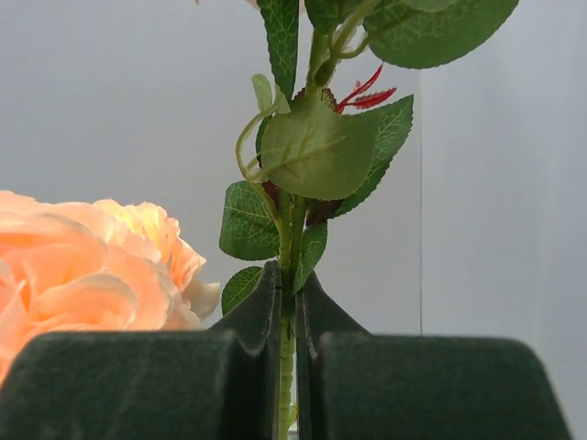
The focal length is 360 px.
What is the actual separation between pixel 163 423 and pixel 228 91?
1.704ft

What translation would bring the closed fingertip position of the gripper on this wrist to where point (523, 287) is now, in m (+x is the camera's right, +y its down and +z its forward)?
(0.263, 0.053, 0.258)

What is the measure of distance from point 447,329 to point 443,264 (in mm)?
111

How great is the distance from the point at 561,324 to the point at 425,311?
0.953 feet

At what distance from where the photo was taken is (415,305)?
0.662 meters

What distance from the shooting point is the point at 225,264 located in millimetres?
568

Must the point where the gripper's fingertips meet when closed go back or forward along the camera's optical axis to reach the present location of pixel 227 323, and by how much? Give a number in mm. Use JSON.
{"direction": "back", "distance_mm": 65}

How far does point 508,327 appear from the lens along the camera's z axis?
0.441 metres

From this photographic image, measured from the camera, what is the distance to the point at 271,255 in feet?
0.423

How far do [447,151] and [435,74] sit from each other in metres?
0.109

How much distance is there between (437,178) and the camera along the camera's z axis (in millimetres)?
539

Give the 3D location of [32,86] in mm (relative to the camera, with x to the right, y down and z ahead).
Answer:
(-334, -176, 455)

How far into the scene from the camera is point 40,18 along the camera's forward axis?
1.436ft

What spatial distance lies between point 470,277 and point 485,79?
258 mm

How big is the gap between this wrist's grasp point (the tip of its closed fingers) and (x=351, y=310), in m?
0.522

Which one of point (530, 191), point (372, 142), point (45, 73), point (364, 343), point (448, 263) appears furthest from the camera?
point (448, 263)

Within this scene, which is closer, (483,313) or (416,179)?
(483,313)

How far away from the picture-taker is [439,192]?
0.540m

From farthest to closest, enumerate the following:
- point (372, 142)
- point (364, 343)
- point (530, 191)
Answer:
point (530, 191) → point (372, 142) → point (364, 343)

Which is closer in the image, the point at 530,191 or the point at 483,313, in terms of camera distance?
the point at 530,191

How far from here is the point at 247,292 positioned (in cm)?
13.9

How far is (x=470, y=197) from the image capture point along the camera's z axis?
1.553ft

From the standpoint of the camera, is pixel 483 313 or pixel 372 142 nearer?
pixel 372 142

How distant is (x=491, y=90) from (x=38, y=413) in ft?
1.580

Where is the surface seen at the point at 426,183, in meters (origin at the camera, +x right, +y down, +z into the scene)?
(0.212, -0.065, 0.576)

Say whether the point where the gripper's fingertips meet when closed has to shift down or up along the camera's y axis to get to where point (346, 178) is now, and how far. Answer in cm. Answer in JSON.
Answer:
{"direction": "up", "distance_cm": 3.1}

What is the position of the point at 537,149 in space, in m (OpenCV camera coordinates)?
(0.246, -0.075, 0.360)
